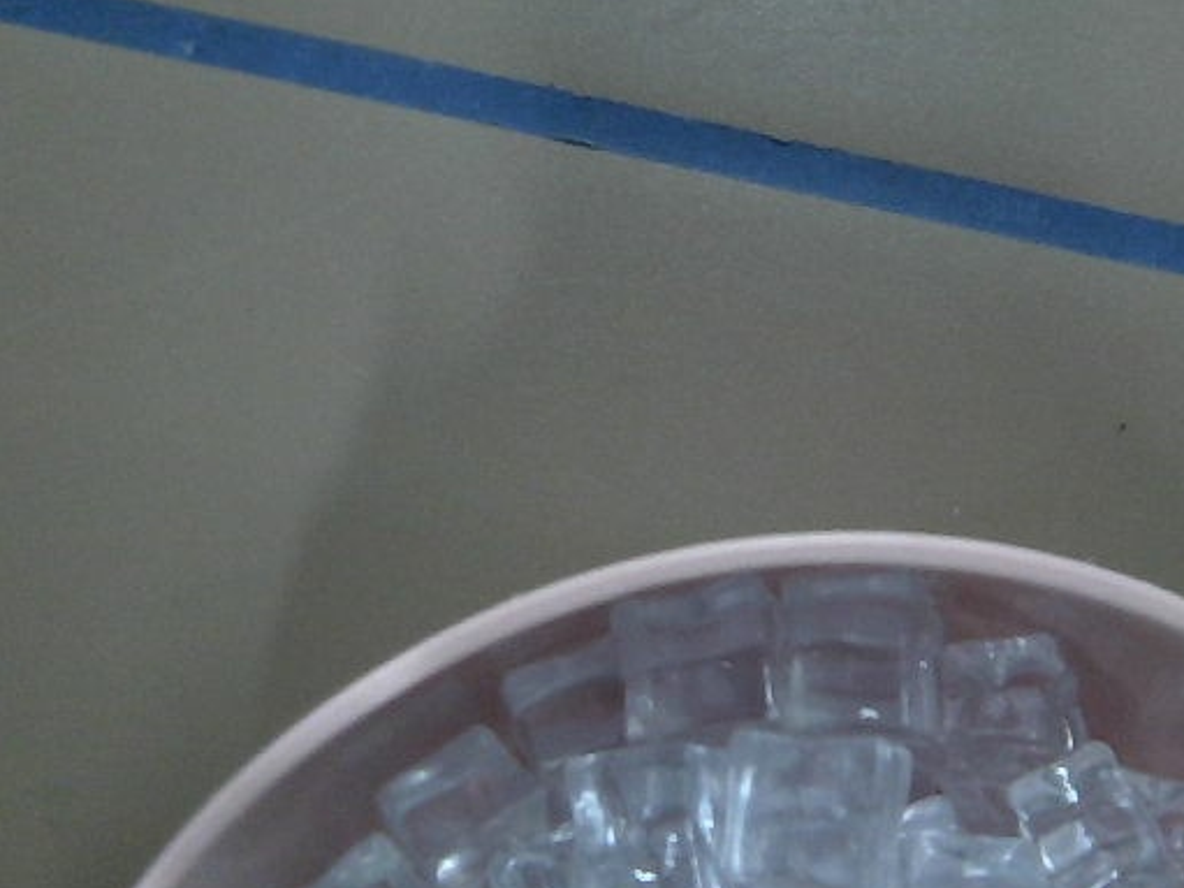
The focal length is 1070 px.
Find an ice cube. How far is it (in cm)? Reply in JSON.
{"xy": [819, 803], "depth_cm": 16.0}
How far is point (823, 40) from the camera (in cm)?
21.7
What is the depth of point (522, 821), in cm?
17.3
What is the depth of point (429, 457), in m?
0.22
